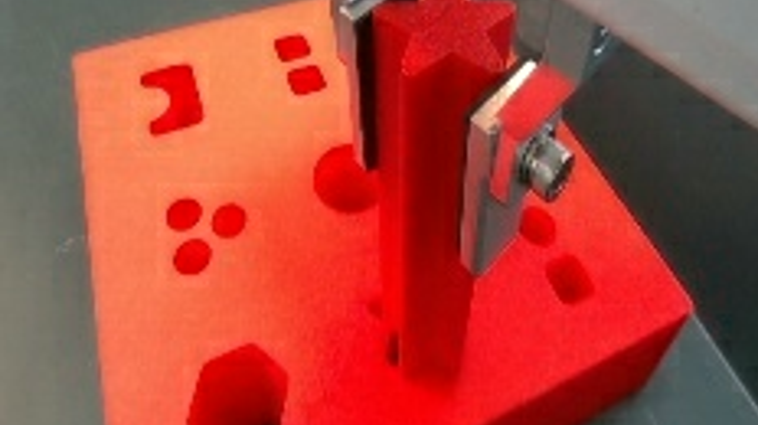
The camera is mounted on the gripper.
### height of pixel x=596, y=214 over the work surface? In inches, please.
About 1.9 inches

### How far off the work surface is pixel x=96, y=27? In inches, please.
About 0.0 inches

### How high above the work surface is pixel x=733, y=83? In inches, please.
About 7.1 inches

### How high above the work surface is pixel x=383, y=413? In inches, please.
About 1.9 inches

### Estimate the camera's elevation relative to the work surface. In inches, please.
About 8.5 inches

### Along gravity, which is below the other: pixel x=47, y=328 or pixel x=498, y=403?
Pixel x=47, y=328

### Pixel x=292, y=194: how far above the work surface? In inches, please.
About 1.9 inches

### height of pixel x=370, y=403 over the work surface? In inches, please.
About 1.9 inches

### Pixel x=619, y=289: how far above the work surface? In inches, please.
About 1.9 inches

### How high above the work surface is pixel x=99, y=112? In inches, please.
About 1.9 inches

